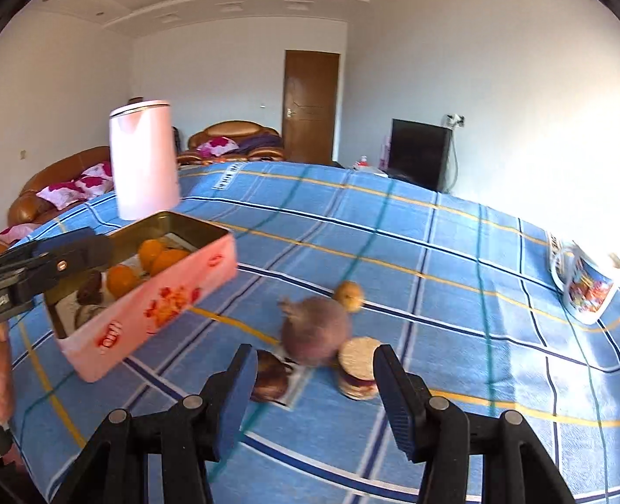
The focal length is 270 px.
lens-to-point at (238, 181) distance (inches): 19.4
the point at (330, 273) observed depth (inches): 11.2
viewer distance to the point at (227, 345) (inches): 7.4
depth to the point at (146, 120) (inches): 14.0
